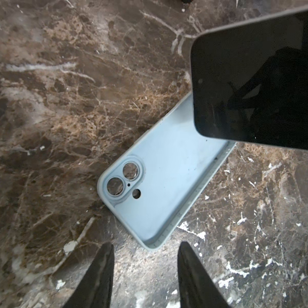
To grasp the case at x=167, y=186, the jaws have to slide right.
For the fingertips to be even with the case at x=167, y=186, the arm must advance 69 millimeters.
